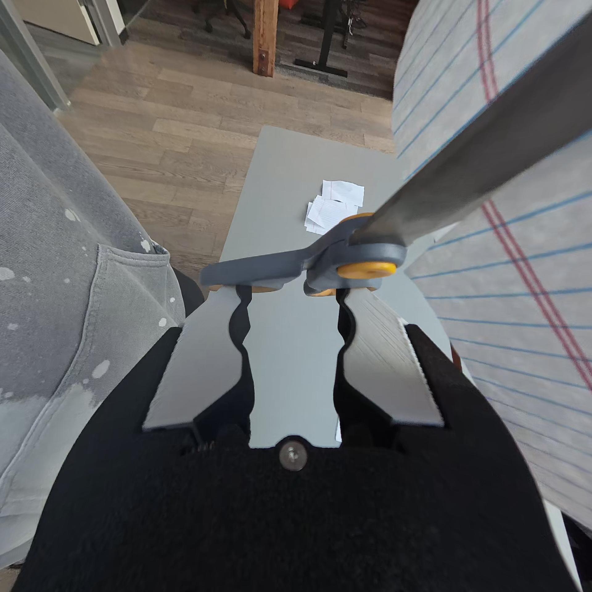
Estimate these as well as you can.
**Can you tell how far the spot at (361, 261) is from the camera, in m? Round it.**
It's roughly 0.08 m from the lens.

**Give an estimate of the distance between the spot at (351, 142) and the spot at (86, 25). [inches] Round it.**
My estimate is 92 in.

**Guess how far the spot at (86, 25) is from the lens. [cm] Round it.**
Depth: 202 cm.

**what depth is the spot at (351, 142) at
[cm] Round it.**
Depth: 213 cm.

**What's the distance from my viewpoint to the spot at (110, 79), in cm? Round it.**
Its depth is about 198 cm.

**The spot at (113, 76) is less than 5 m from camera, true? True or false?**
true

